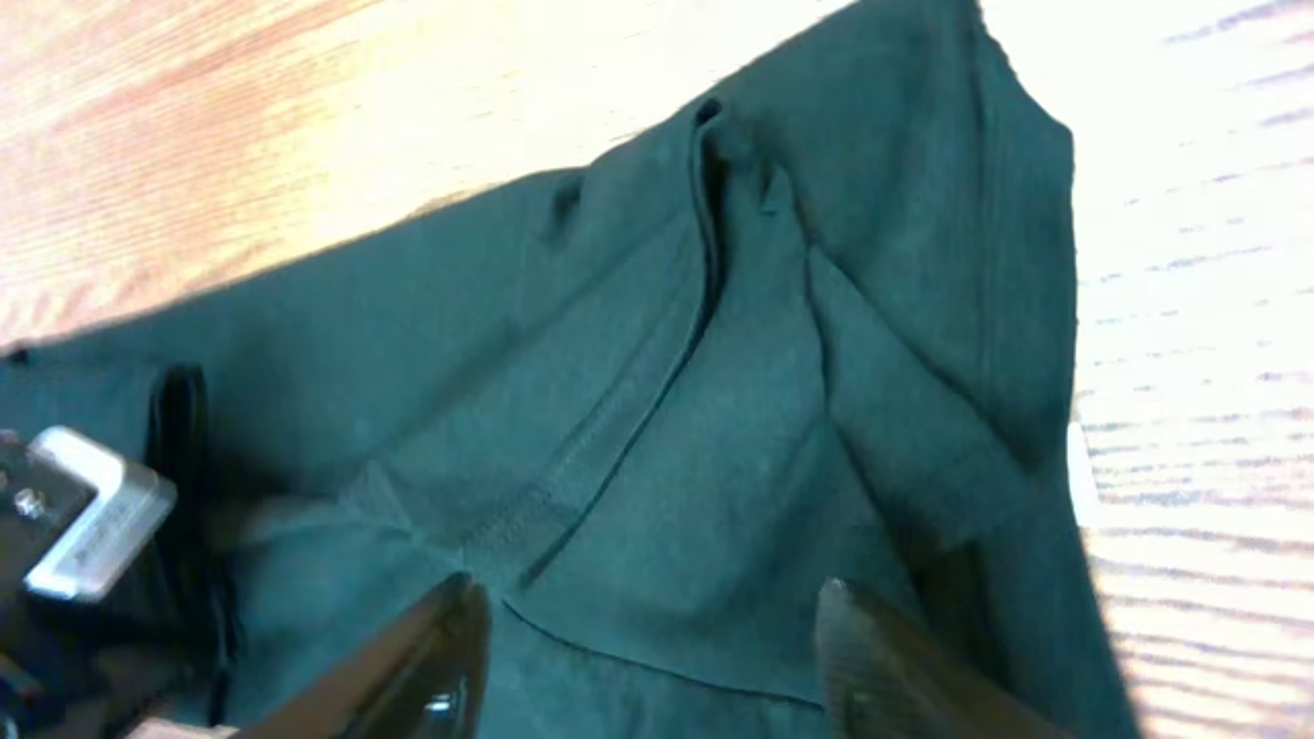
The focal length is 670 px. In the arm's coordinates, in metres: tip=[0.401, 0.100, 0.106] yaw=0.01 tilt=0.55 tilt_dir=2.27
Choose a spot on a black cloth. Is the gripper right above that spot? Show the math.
Black cloth: pixel (668, 389)
Going straight down, the gripper lands at: (771, 497)
Gap right in the picture ≈ -0.030 m
Gap up in the picture ≈ 0.028 m
Picture right, in the arm's axes = (cos(yaw), sin(yaw)) = (cos(0.01), sin(0.01)) = (1.000, 0.010)
Picture up, in the arm's axes = (-sin(yaw), cos(yaw)) = (-0.010, 1.000)
Move = gap right × picture right + gap up × picture up = -0.030 × (1.000, 0.010) + 0.028 × (-0.010, 1.000) = (-0.030, 0.028) m
Target = tip + move = (0.401, 0.100) + (-0.030, 0.028) = (0.371, 0.128) m
Length of the move = √((-0.030)² + 0.028²) = 0.041 m
Lined up (within 0.02 m)? 0.041 ≥ 0.02, so no
